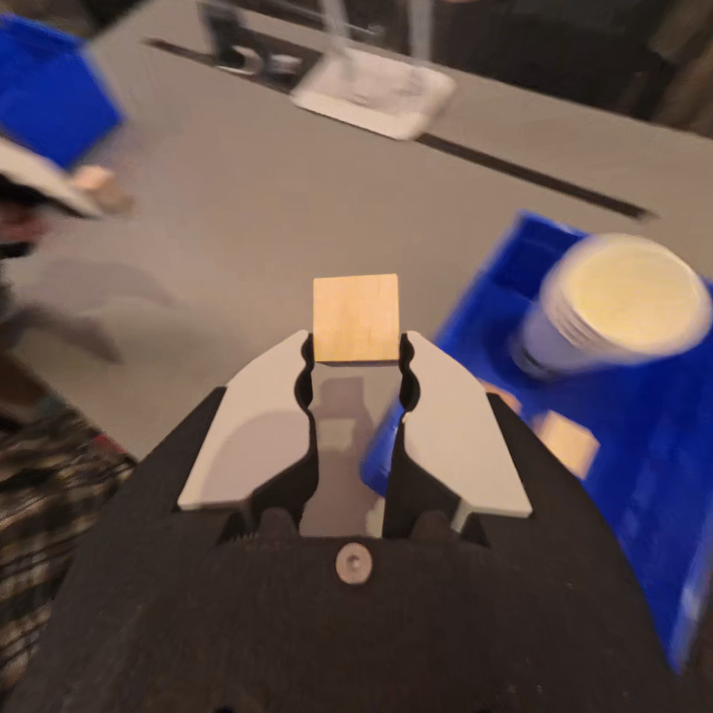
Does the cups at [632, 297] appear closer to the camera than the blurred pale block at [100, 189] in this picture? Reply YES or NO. YES
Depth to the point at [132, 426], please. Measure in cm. Depth: 35.2 centimeters.
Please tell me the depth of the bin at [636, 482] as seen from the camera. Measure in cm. Around 25.4 centimeters.
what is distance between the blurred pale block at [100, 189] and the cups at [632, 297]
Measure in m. Roughly 0.652 meters in a straight line.
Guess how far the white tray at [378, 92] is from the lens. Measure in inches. The white tray at [378, 92] sits about 19.4 inches away.
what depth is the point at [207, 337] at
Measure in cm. About 38.3 centimeters from the camera.
